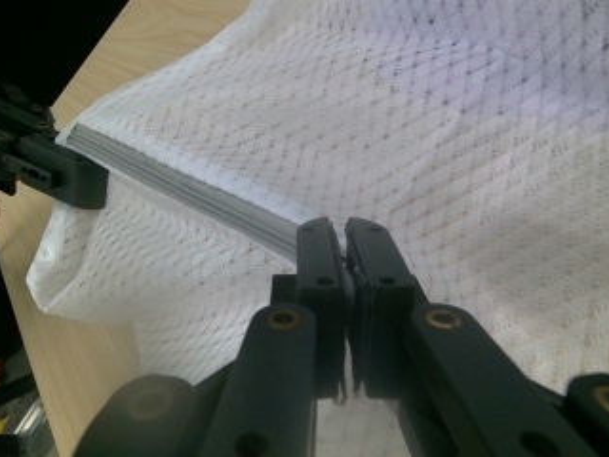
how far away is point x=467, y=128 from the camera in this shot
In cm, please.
It's 14.3 centimeters away.
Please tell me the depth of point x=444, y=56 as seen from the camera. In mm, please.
I'd estimate 155 millimeters.
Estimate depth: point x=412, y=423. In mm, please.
67 millimeters or so.
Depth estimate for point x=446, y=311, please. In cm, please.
Estimated at 6.9 centimeters.
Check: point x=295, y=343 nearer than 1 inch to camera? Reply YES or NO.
NO
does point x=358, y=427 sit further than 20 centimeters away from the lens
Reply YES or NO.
NO
